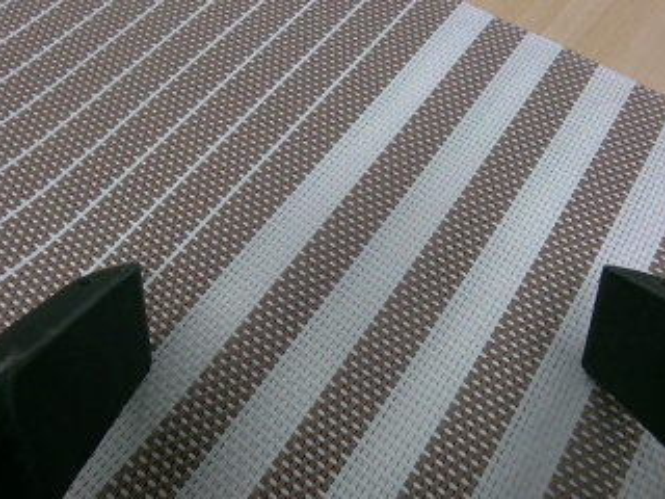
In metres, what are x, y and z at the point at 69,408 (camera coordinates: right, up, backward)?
(-0.036, -0.022, -0.060)

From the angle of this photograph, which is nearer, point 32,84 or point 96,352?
point 96,352

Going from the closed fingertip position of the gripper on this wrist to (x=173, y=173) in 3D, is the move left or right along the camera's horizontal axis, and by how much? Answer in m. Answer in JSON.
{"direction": "left", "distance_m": 0.050}

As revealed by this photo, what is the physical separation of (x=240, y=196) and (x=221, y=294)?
0.027 meters

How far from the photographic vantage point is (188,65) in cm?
13.5

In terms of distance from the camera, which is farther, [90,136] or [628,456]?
[90,136]

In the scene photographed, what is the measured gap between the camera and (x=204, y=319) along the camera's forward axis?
0.334ft

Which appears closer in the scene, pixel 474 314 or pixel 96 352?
pixel 96 352

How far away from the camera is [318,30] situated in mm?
141

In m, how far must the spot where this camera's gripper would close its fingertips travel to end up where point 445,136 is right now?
0.047

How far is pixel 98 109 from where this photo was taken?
0.128m

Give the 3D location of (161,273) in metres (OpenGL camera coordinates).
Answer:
(-0.041, -0.006, -0.108)

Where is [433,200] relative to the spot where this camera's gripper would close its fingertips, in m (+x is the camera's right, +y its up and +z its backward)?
(0.018, 0.020, -0.003)

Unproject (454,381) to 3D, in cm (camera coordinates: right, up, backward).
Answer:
(2.7, -2.9, -9.9)

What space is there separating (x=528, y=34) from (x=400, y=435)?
0.413ft

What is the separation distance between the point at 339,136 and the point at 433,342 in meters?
0.061

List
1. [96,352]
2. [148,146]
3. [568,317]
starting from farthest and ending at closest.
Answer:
[148,146] > [568,317] > [96,352]

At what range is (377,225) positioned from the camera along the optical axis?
114 mm

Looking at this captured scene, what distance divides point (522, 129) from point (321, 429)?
0.096m

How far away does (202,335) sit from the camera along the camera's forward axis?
0.100 meters

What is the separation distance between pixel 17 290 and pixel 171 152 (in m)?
0.050

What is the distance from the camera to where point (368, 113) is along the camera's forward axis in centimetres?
12.8

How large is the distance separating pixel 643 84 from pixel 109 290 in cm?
15.3

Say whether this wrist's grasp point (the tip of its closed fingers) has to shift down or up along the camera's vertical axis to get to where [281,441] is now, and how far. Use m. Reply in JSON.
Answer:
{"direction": "down", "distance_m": 0.032}

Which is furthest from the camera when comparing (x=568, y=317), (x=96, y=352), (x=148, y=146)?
(x=148, y=146)

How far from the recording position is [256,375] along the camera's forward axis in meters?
0.099

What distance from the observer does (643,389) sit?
0.075 metres
